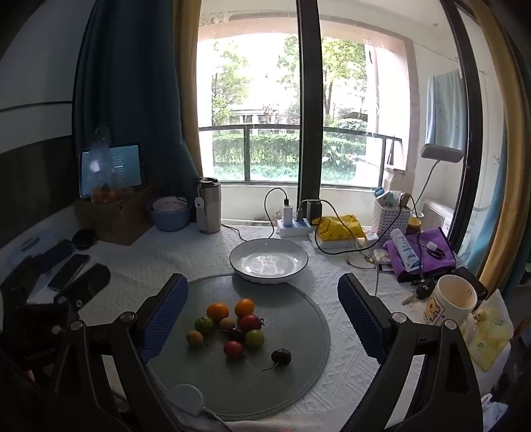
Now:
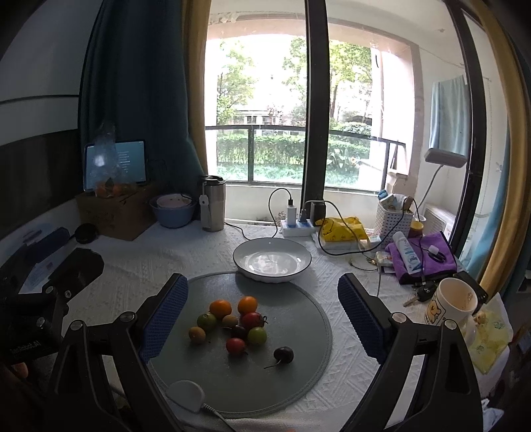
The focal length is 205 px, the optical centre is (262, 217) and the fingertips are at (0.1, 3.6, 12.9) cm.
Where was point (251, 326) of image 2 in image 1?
[248, 329]
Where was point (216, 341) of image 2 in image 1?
[213, 344]
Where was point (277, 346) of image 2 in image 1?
[274, 348]
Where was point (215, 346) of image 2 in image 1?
[213, 349]
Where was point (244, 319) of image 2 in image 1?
[241, 322]
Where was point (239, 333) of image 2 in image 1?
[237, 336]
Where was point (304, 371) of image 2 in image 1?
[303, 372]
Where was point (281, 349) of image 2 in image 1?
[279, 351]
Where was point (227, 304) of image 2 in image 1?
[225, 307]
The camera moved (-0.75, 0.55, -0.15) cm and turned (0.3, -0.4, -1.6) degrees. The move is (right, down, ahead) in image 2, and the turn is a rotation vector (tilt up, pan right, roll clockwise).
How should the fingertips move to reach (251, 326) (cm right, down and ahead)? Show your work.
Match in image 1: (248, 329)
Lens distortion: too large to triangulate
Depth: about 28.5 cm
Right of the camera: about -1.8 cm
Down from the camera: about 17.0 cm
Offset = (right, down, depth) - fingertips = (-1.8, 17.0, 28.5) - (0.1, 3.6, 12.9) = (-1.9, 13.4, 15.6) cm
Between the fingers? no
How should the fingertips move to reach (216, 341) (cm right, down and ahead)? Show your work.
Match in image 1: (213, 344)
Lens distortion: too large to triangulate
Depth: about 27.1 cm
Right of the camera: about -7.2 cm
Down from the camera: about 19.3 cm
Offset = (right, down, depth) - fingertips = (-7.2, 19.3, 27.1) - (0.1, 3.6, 12.9) = (-7.3, 15.7, 14.2) cm
Between the fingers? no
